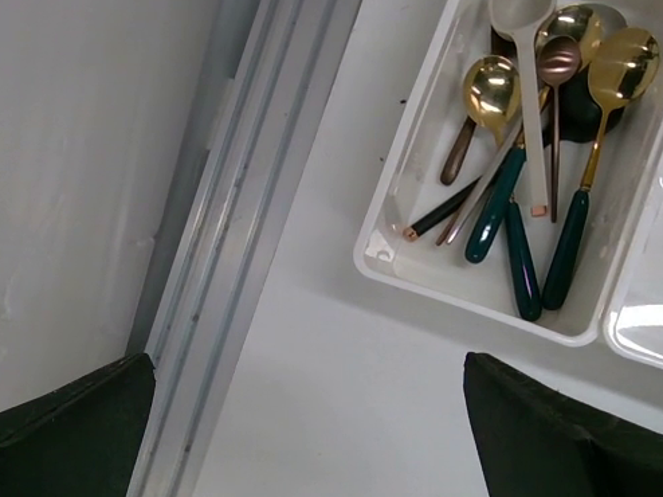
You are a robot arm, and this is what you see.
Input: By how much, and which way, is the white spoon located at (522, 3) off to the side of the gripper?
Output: right: 146 mm
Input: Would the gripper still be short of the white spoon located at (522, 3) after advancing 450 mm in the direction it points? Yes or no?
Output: no
